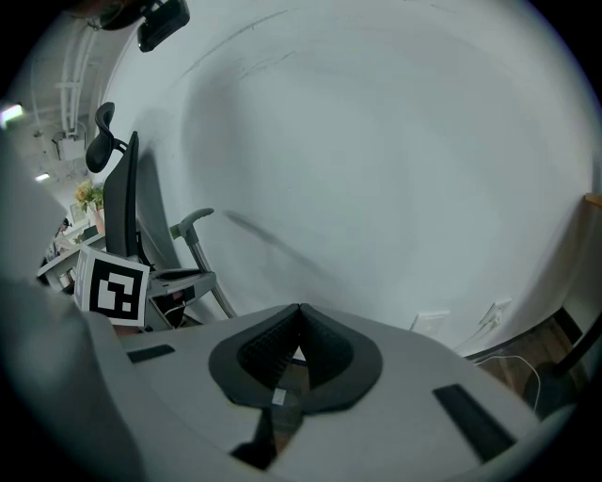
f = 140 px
[request] Estimate depth: point (283, 289).
[reply] 12.0 inches
[request] I need to know if point (304, 209) is closer than 6 inches to the camera. Write 1 for yes and 0 for no.
[reply] 0
[request] Can you tell how far point (372, 115) is from the camera?
[reply] 5.6 inches
[request] Depth estimate for point (202, 129), please.
[reply] 8.3 inches
[request] I'd like the distance from the camera to point (195, 297).
[reply] 6.6 inches
